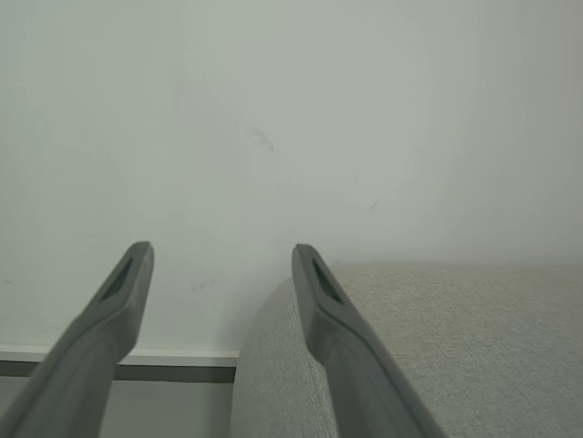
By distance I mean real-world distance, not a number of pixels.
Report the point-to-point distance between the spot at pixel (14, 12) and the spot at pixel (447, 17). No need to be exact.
My estimate is 472 millimetres.
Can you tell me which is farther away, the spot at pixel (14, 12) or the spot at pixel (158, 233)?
It would be the spot at pixel (158, 233).
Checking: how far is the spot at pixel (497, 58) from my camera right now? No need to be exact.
Close to 460 millimetres.
